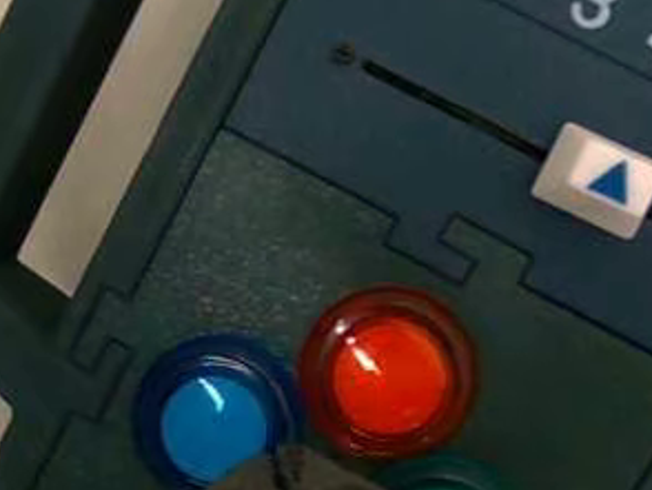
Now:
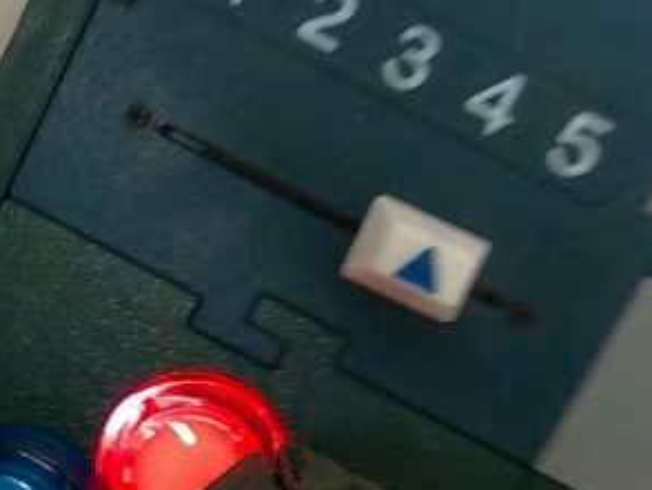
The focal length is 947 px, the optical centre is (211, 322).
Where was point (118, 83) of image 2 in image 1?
[326, 25]
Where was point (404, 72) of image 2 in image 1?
[590, 12]
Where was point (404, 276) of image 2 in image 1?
[593, 192]
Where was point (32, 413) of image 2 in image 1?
[239, 323]
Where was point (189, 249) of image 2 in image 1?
[387, 174]
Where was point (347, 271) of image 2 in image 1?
[537, 191]
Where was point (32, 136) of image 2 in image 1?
[246, 73]
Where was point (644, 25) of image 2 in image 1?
out of view
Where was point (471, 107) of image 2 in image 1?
out of view
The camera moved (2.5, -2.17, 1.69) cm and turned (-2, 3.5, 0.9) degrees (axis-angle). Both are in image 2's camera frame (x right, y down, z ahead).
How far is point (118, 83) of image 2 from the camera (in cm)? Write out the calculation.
Same point in image 1: (326, 25)
Lens distortion: small
Without the rotation = (326, 25) rotated by (2, -3.5, -0.9) degrees = (264, -11)
Disparity in x = 264 - 118 = 146 px
Pixels from centre = 264 - 211 = 53 px
Depth = (focal length × move right - pixels from centre × move ahead) / disparity = (947 × 2.5 - 53 × 1.69) / 146 = (2367.5 - 89.57) / 146 = 2277.93 / 146 = 15.6 cm
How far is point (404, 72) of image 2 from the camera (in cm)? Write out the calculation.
Same point in image 1: (590, 12)
Lens distortion: small
Without the rotation = (590, 12) rotated by (2, -3.5, -0.9) degrees = (523, -23)
Disparity in x = 523 - 404 = 119 px
Pixels from centre = 523 - 211 = 312 px
Depth = (focal length × move right - pixels from centre × move ahead) / disparity = (947 × 2.5 - 312 × 1.69) / 119 = (2367.5 - 527.28) / 119 = 1840.22 / 119 = 15.5 cm
